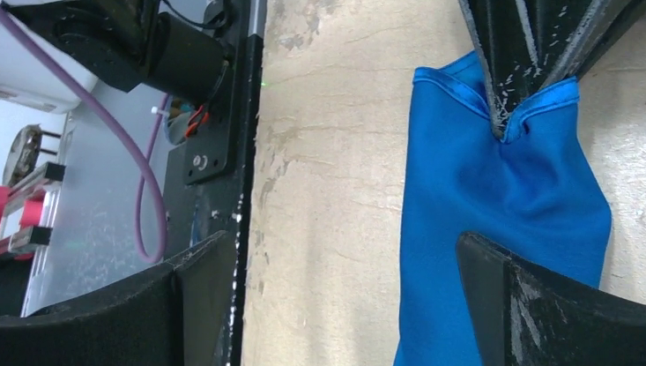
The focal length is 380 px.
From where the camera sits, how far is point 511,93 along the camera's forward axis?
0.492 feet

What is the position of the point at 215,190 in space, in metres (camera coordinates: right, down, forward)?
(-0.091, 0.007, 0.334)

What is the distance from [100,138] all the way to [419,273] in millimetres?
572

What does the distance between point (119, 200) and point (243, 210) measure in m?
0.246

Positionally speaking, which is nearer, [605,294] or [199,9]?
[605,294]

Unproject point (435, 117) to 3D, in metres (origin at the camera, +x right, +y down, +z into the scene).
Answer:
(0.053, -0.030, 0.176)

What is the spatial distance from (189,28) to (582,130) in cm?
30.0

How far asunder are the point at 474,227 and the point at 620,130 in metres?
0.069

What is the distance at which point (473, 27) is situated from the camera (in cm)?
14.9

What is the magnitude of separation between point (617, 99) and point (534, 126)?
0.042 meters

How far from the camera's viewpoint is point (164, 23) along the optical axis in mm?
313

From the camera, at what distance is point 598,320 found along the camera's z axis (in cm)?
6.1

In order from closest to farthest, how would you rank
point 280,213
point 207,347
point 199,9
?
point 207,347 → point 280,213 → point 199,9

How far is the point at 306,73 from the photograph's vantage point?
0.294 m

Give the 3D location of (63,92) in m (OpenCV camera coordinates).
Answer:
(-0.408, -0.143, 0.636)

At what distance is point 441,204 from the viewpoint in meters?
0.156

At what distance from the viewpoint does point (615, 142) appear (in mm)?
143

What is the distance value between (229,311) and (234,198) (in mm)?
87

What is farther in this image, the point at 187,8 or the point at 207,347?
the point at 187,8

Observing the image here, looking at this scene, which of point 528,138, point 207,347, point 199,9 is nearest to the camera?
point 207,347

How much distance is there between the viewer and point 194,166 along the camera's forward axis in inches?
13.85

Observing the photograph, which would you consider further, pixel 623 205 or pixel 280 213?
pixel 280 213

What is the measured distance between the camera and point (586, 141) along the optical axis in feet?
0.493
